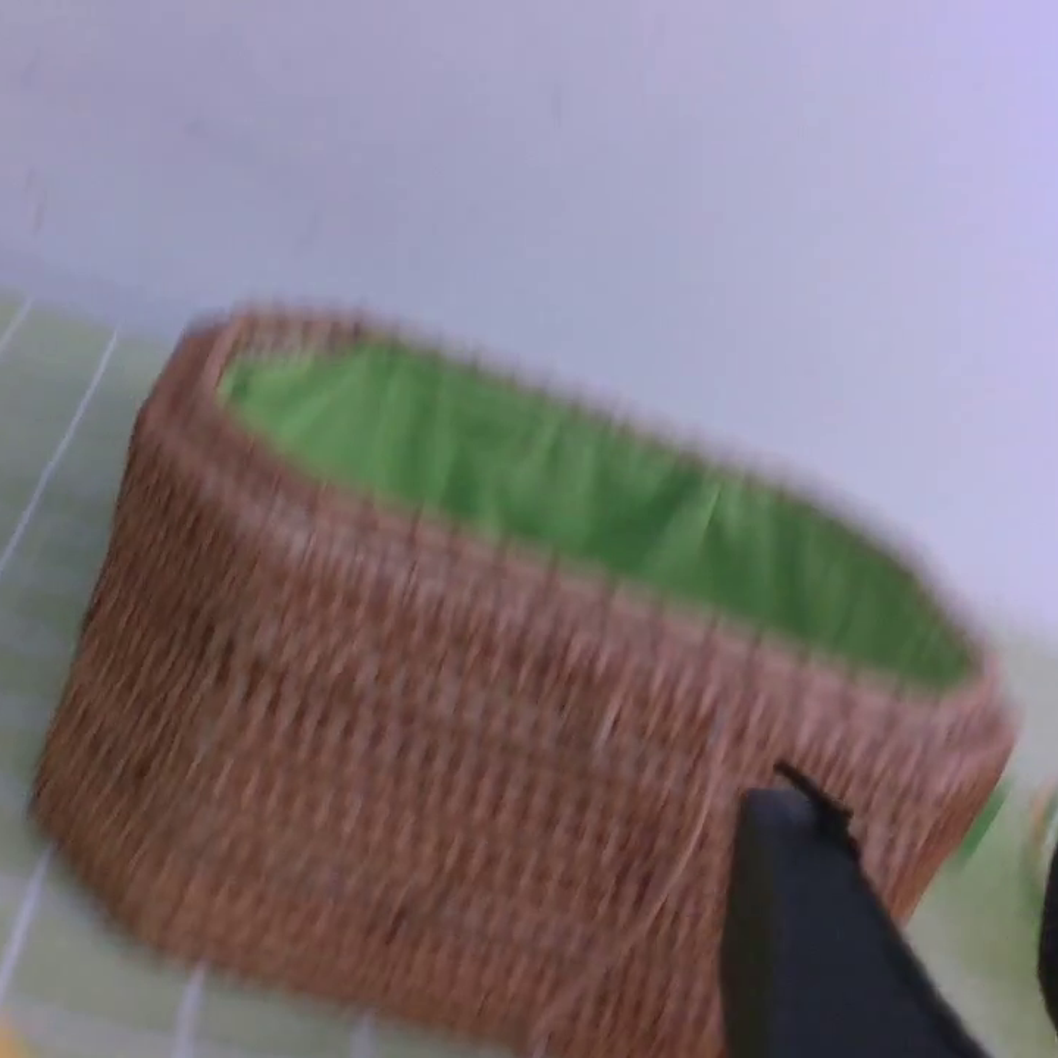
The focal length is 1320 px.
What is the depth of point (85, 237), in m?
0.75
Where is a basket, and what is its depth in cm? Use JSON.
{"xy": [416, 732], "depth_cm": 34.3}
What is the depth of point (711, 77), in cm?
69.6
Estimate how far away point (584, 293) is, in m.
0.76
